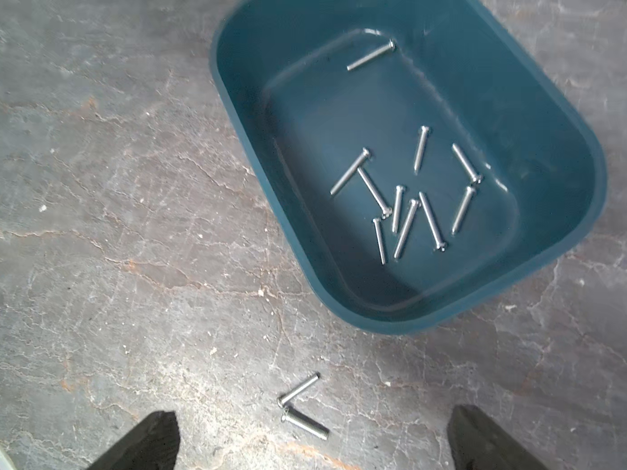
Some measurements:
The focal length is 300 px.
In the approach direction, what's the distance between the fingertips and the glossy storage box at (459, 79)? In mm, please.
190 mm
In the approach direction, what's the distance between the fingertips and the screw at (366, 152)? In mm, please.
191 mm
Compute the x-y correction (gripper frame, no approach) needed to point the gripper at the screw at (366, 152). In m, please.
0.040 m right and 0.052 m up
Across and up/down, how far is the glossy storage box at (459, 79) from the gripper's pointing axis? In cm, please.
10.4 cm right and 10.0 cm up
